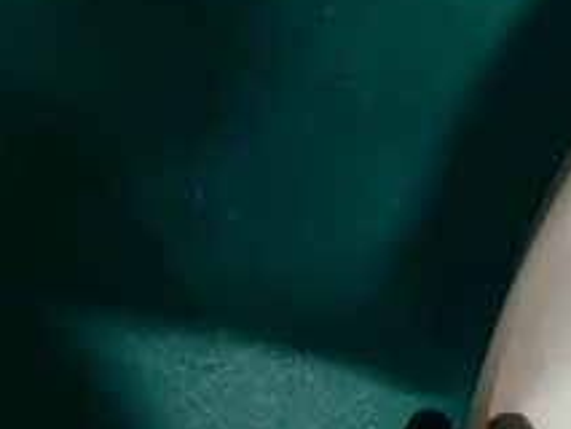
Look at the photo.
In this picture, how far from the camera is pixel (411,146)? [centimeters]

Somewhere near 9.3 centimeters.

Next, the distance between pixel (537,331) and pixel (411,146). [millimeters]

I get 27 millimeters.

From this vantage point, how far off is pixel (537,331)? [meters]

It's roughly 0.099 meters from the lens.

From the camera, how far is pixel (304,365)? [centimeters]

Looks like 10.3 centimeters.

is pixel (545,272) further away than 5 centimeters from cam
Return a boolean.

True

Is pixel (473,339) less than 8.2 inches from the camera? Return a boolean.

True

